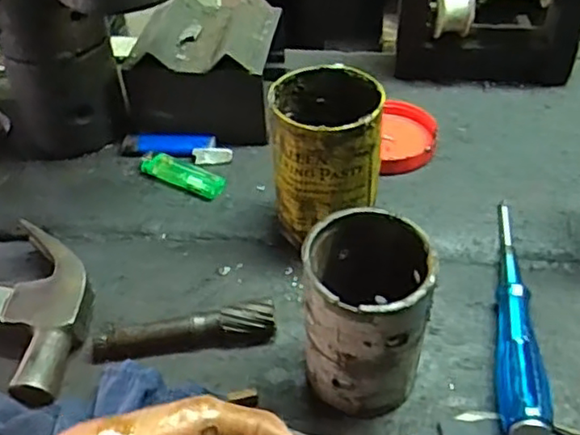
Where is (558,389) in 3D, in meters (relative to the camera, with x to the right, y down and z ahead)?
(0.160, 0.102, 0.377)

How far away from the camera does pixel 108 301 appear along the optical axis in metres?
0.451

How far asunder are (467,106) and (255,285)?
0.944 feet

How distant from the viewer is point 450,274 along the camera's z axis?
45.0cm

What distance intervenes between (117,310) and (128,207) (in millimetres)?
103

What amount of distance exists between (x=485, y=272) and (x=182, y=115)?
31.2cm

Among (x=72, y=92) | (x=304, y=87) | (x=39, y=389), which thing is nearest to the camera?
(x=39, y=389)

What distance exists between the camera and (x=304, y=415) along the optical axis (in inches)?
14.79

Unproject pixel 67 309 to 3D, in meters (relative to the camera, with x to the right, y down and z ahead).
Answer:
(-0.146, 0.060, 0.418)

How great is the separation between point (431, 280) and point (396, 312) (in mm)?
25

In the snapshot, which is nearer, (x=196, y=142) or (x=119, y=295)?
(x=119, y=295)

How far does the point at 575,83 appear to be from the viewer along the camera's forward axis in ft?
2.030

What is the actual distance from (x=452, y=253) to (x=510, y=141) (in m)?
0.156

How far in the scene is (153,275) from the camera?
1.524 ft

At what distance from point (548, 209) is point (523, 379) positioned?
17.8cm

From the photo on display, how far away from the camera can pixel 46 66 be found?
0.509 metres

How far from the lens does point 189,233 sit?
1.621 ft

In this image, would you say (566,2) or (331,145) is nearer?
(331,145)

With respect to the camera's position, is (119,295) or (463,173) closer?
(119,295)

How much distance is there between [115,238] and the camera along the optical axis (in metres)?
0.497

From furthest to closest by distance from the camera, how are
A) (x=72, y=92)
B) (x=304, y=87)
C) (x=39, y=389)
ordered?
(x=72, y=92) > (x=304, y=87) > (x=39, y=389)

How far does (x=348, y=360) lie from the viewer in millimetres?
332

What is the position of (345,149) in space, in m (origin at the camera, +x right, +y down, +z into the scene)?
(0.035, -0.043, 0.398)
